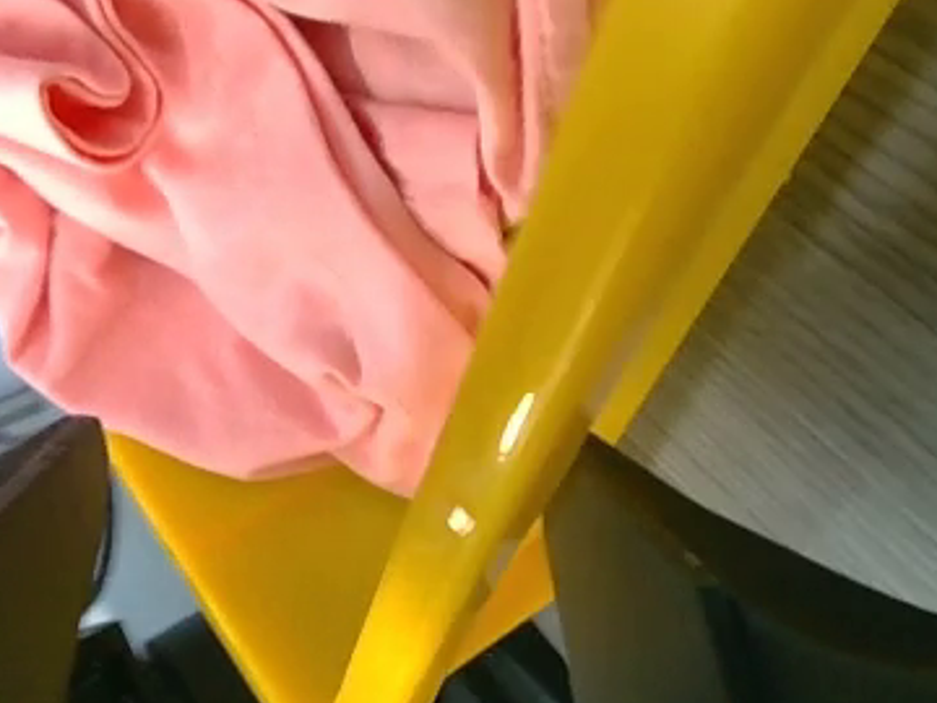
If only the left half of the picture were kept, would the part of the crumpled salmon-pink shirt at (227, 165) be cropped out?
no
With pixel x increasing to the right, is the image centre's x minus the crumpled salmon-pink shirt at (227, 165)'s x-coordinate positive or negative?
positive
